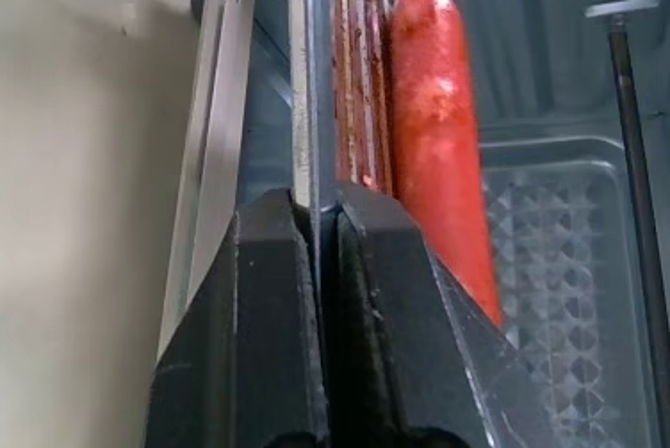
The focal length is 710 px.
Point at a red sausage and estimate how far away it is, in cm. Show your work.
Position in the image: (433, 109)
Endpoints: (395, 156), (478, 146)
Apparent size = √((478 - 395)² + (156 - 146)²) = 84 px
Real size ≈ 1.7 cm
Distance = focal length × real size / apparent size = 710 × 1.7 / 84 = 14.4 cm
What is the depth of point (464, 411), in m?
0.06
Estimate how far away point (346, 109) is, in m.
0.12
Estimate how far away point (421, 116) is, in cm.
14.5
